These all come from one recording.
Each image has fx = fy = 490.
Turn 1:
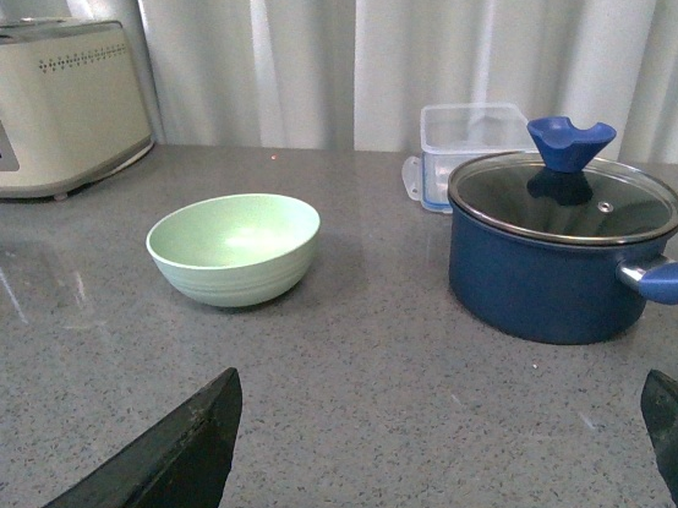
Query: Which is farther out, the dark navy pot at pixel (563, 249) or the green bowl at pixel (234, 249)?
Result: The green bowl.
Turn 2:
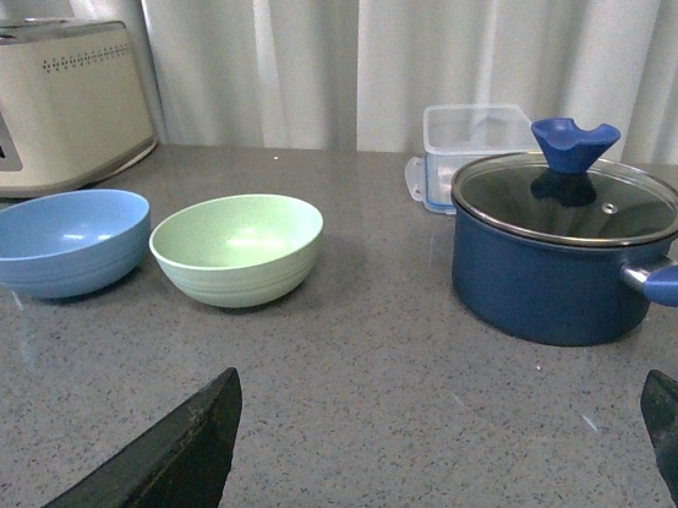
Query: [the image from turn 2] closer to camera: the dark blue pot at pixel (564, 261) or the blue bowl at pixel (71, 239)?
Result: The dark blue pot.
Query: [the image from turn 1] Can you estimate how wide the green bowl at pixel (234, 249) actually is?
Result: 120 millimetres.
